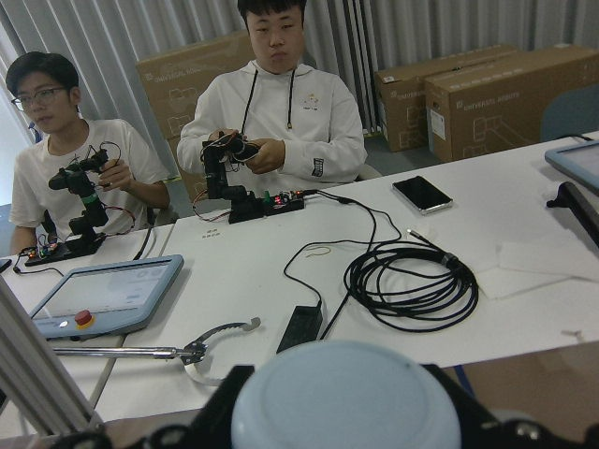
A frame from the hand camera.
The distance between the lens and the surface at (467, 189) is 39.4in.
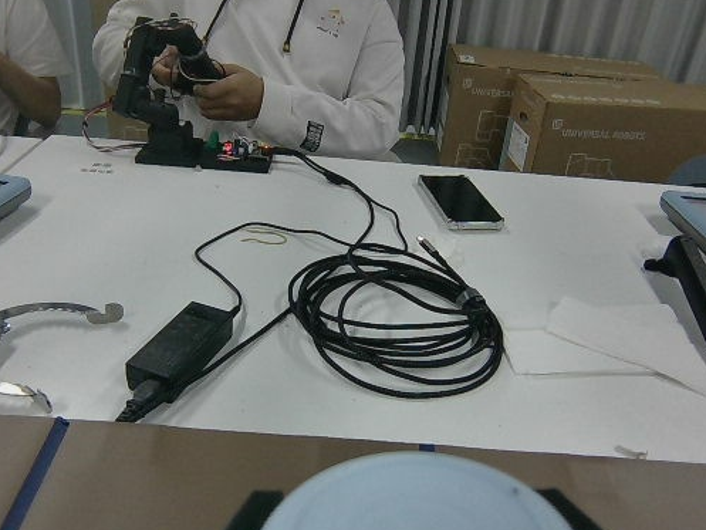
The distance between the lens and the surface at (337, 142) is 49.8in.
